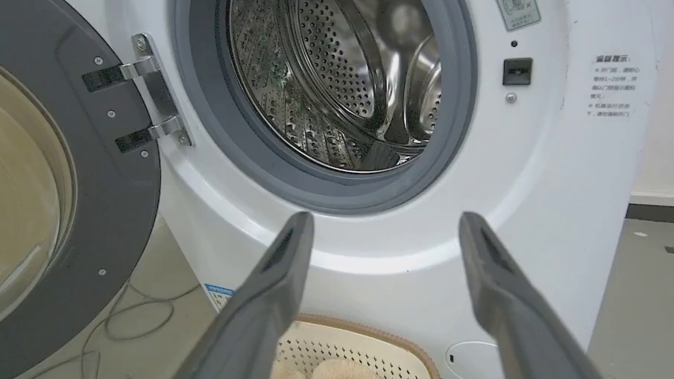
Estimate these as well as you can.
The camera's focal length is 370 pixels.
Q1. Work out how far the steel drum near (337,63) is from the camera's viewpoint. I need it in millimetres. No need to be exact. Number only.
A1. 761

Q2. What's the length of the vector from the steel drum near (337,63) to the spot at pixel (392,113)? I need it in millimetres. No need to be exact. Number only.
A2. 151

Q3. Would you say the spot at pixel (197,249) sits under 980 mm away from the camera?
A3. Yes.

Q4. Say whether the spot at pixel (208,153) is located less than 300 mm from the camera that shot this.
A4. No.

Q5. does the spot at pixel (68,360) sit further than 2000 mm away from the lens
A5. No.

